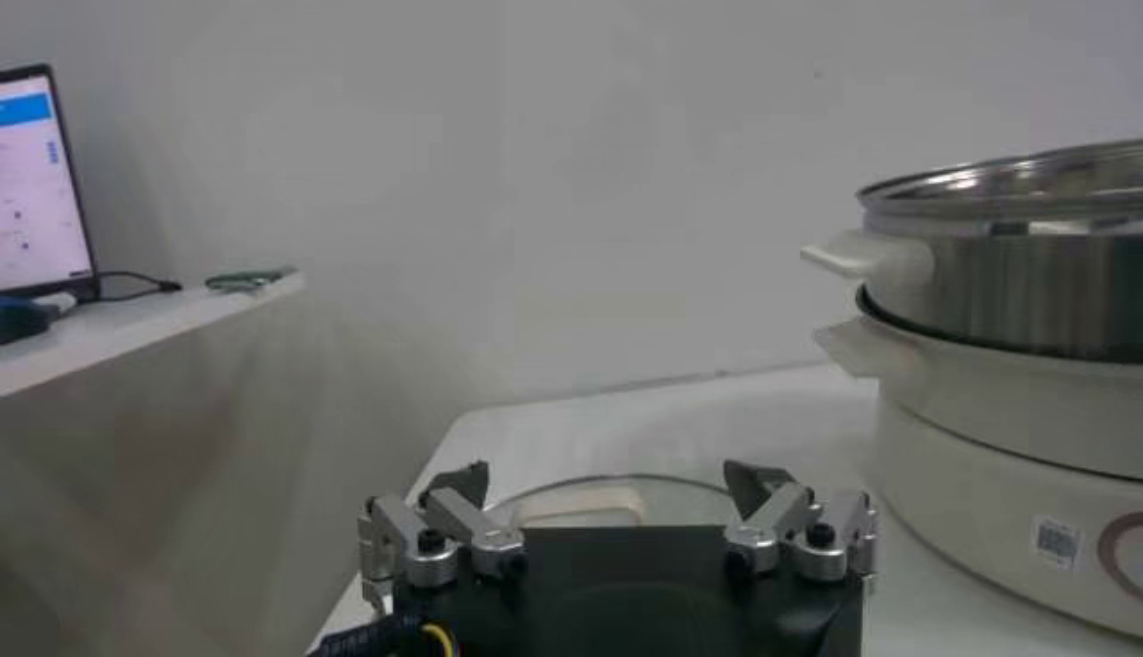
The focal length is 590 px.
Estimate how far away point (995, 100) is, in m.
0.60
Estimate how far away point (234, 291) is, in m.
0.51
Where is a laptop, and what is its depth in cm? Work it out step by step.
Pixel: (40, 181)
Opposite edges: (48, 66), (48, 284)
Apparent size = 284 - 66 = 218 px
True size ≈ 24.3 cm
Distance = focal length * true size / apparent size = 590 * 24.3 / 218 = 65.8 cm
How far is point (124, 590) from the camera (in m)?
0.90
